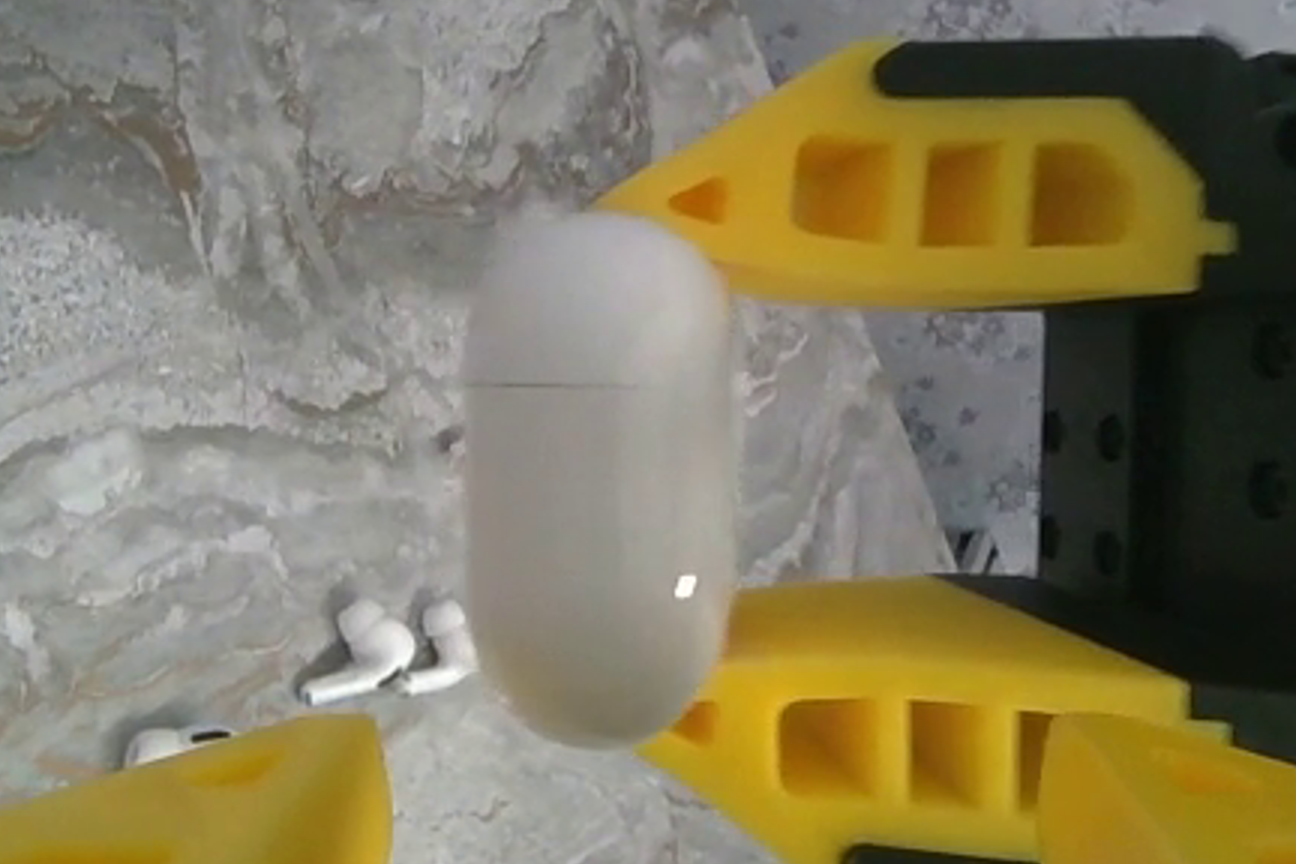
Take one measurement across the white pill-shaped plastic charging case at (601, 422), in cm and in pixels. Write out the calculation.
Real size ~ 4.2 cm
Edges: (601, 214), (601, 745)
Size in pixels = 745 - 214 = 531 px
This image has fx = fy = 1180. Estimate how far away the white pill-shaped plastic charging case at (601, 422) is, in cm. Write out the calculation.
Depth = focal length * real size / size in pixels = 1180 * 4.2 / 531 = 9.3 cm
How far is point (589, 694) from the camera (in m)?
0.090
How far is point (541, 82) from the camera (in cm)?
45.1
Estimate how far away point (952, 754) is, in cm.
12.2
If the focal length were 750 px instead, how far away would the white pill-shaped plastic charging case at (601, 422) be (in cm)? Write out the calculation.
Depth = focal length * real size / size in pixels = 750 * 4.2 / 531 = 5.9 cm
